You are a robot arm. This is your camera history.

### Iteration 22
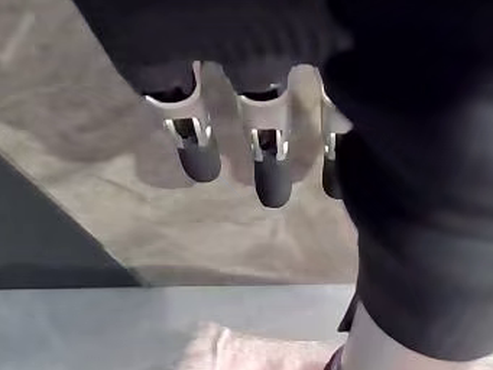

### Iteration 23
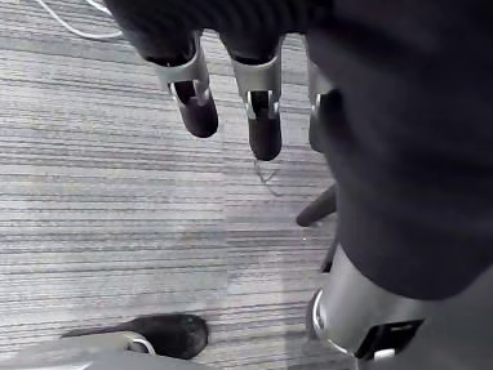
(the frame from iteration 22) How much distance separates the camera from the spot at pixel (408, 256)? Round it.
7 centimetres
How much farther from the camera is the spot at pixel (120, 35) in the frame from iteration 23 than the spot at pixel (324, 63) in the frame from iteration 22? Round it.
56 centimetres
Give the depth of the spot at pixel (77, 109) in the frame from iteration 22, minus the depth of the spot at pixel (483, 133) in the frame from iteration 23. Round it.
11 centimetres
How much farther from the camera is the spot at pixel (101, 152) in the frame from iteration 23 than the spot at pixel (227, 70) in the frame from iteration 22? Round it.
50 centimetres
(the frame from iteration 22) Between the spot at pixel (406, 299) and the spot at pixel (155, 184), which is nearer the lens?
the spot at pixel (406, 299)
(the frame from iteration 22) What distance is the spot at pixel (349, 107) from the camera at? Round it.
7 centimetres
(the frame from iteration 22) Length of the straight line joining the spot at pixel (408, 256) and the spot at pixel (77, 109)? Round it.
14 centimetres
